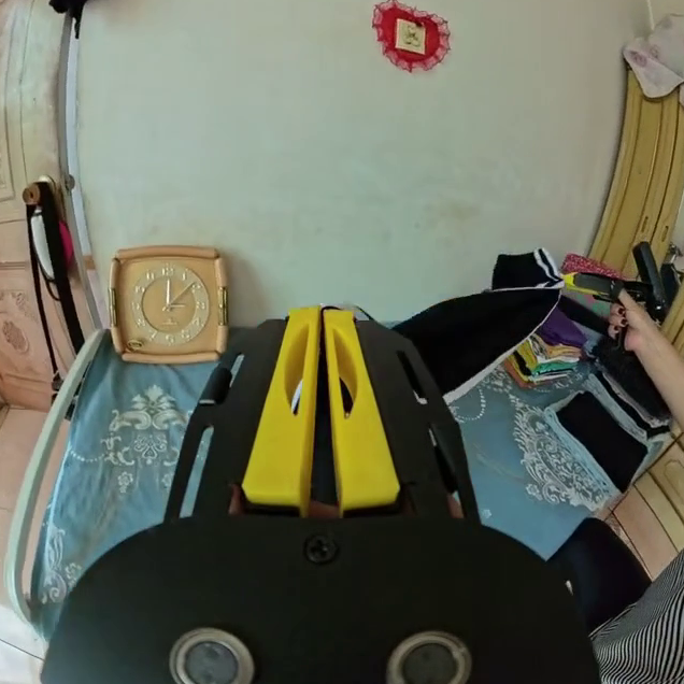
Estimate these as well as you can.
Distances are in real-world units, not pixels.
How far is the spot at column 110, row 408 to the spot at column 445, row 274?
1280 millimetres
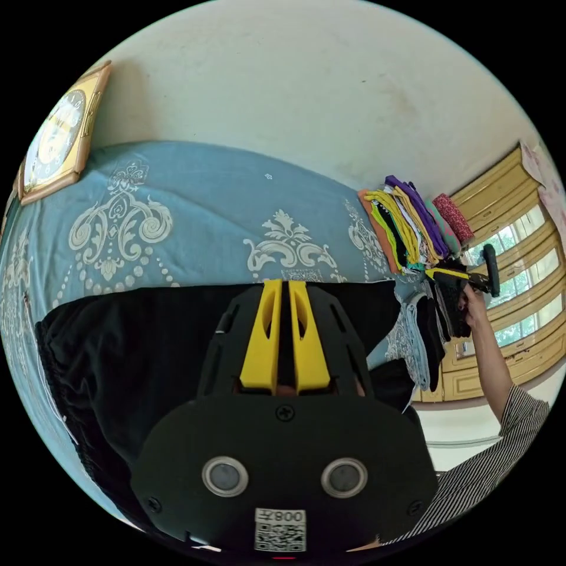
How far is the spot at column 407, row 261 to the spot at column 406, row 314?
205 millimetres
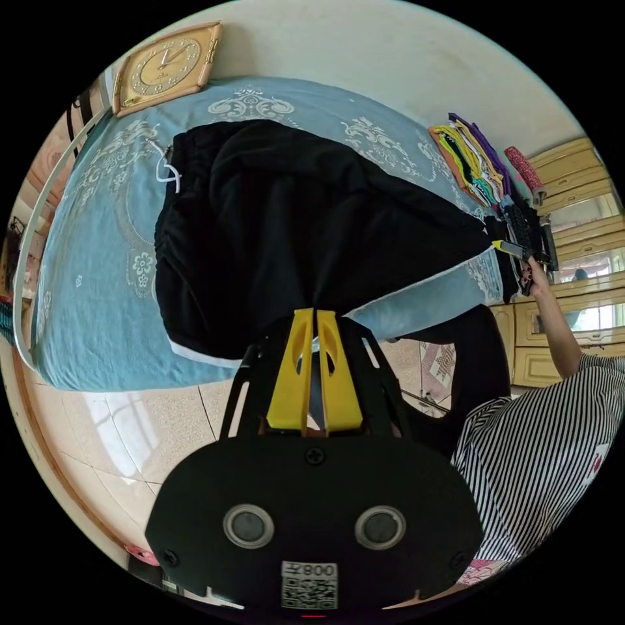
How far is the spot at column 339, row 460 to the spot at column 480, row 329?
649 millimetres
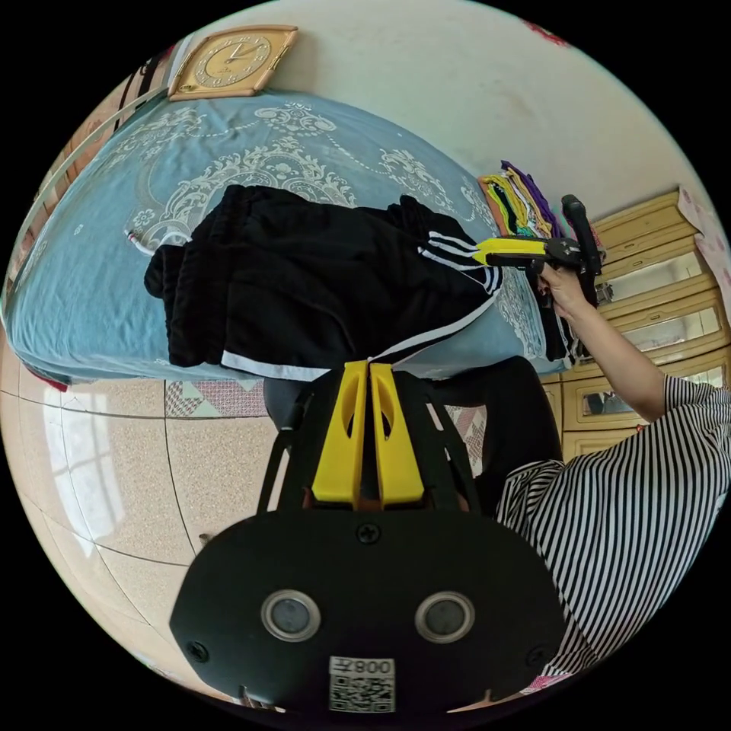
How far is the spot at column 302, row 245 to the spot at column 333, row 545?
310 millimetres
